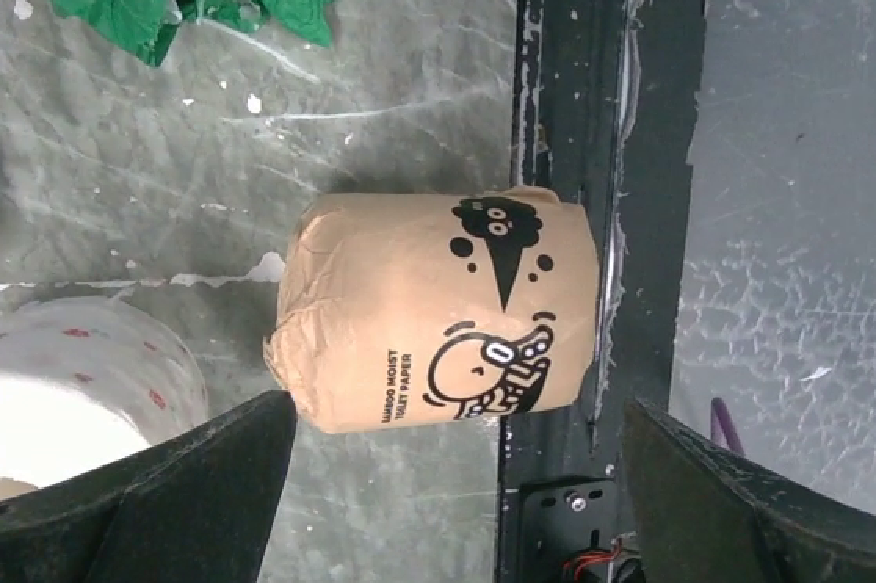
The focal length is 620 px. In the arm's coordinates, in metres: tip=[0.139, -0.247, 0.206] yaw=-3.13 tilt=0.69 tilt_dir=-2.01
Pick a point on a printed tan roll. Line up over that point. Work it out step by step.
Printed tan roll: at (428, 309)
Spot straight below the gripper: (403, 325)
Offset right in the picture: about 0.010 m
Offset up in the picture: about 0.006 m
Picture right, in the arm's axes = (cos(yaw), sin(yaw)) = (cos(-3.13), sin(-3.13)) = (-1.000, -0.012)
Picture up, in the arm's axes = (-sin(yaw), cos(yaw)) = (0.012, -1.000)
Move = offset right * picture right + offset up * picture up = 0.010 * (-1.000, -0.012) + 0.006 * (0.012, -1.000) = (-0.010, -0.006) m
Target = tip + move = (0.139, -0.247) + (-0.010, -0.006) = (0.129, -0.253) m
Distance to move = sqrt((-0.010)^2 + (-0.006)^2) = 0.012 m
Lined up before the move (within 0.02 m)? 0.012 < 0.02, so yes
